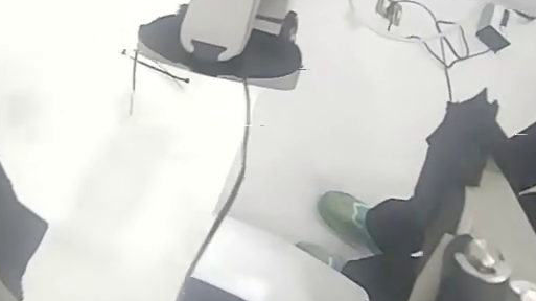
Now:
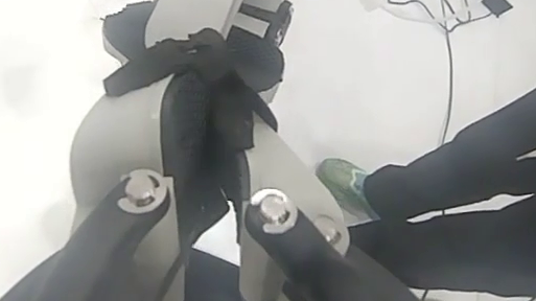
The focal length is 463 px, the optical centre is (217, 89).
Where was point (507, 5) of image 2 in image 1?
[504, 42]
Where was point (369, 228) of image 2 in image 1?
[371, 262]
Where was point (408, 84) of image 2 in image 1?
[408, 117]
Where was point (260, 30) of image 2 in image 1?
moved
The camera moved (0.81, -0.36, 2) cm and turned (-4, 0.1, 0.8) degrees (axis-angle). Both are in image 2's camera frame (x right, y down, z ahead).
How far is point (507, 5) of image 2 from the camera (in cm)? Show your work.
Same point in image 1: (504, 42)
Lens distortion: small
Without the rotation = (504, 42) rotated by (4, -0.1, -0.8) degrees = (505, 5)
Disparity in x = 505 − 507 = -2 px, too small to triangulate
Depth ≈ 201.1 cm
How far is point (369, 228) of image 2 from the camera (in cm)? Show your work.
Same point in image 1: (371, 262)
Lens distortion: small
Without the rotation = (371, 262) rotated by (4, -0.1, -0.8) degrees = (369, 224)
Disparity in y = 224 − 228 = -4 px, too small to triangulate
Depth ≈ 108.4 cm
